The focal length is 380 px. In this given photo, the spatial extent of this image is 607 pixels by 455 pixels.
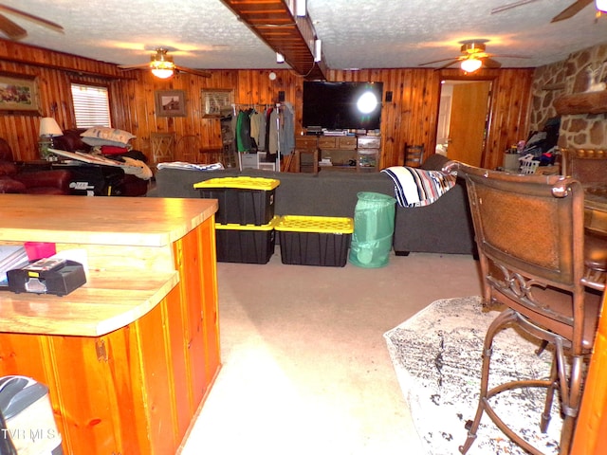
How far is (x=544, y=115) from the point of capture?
6367mm

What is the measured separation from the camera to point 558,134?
5.62 metres

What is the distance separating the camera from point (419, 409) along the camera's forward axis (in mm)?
1630

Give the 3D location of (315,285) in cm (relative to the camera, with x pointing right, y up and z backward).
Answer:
(9, -44, -287)

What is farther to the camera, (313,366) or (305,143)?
(305,143)

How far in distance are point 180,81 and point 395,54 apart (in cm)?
422

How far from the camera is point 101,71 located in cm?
662

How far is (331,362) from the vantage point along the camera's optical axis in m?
1.95

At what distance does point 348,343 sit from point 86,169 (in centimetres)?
417

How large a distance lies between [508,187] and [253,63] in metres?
6.43

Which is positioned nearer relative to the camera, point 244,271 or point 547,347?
point 547,347

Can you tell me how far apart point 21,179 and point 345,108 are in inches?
202

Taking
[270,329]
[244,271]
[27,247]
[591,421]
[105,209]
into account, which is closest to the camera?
[591,421]

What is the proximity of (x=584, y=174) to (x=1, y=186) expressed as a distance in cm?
473

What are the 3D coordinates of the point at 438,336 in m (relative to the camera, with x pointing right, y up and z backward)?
(0.78, -0.63, -2.18)

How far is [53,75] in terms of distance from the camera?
5801 millimetres

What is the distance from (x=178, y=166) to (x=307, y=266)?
154 centimetres

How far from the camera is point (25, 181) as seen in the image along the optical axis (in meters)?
4.23

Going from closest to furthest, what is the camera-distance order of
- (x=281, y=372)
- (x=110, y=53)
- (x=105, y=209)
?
(x=105, y=209) < (x=281, y=372) < (x=110, y=53)

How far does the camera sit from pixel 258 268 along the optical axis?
322 centimetres

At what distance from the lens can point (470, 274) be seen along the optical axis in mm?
3133

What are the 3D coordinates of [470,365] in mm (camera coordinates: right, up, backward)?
(848, -699, -1917)
